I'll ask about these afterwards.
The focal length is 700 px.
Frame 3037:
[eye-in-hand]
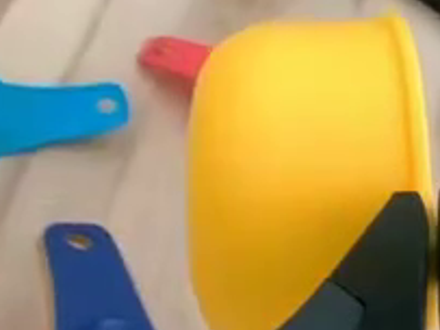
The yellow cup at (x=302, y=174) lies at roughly 11.1 cm from the camera.
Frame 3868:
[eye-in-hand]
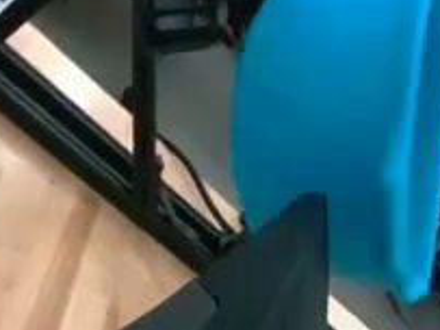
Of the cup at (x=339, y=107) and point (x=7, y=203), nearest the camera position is the cup at (x=339, y=107).
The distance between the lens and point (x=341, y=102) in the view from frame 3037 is 11.3 cm.
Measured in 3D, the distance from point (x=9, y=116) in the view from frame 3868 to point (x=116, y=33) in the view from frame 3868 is 258.1 cm.
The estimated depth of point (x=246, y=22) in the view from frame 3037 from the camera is 51.5 cm.
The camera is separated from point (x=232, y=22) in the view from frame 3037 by 50.8 cm.
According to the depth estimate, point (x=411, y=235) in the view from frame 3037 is 8.5 cm from the camera.
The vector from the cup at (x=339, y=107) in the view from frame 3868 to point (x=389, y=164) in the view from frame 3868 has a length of 1.2 cm.
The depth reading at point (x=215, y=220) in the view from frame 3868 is 82.5 cm.
